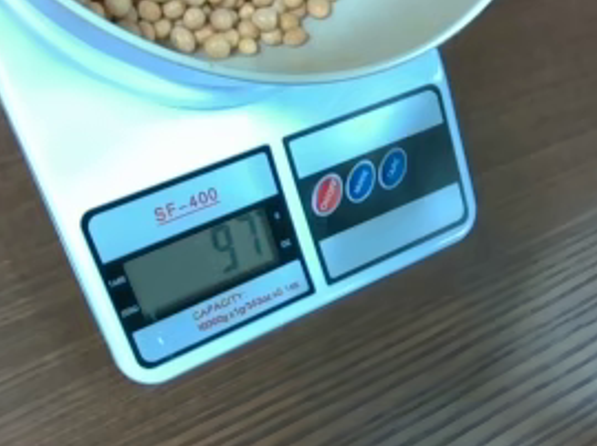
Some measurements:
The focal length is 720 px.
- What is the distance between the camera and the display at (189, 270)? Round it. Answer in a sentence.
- By my estimate, the display at (189, 270) is 24 cm from the camera.
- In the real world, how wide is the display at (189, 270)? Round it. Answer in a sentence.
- The true width of the display at (189, 270) is 2 cm.
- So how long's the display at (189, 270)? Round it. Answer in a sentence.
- Tip to tip, the display at (189, 270) measures about 5 cm.
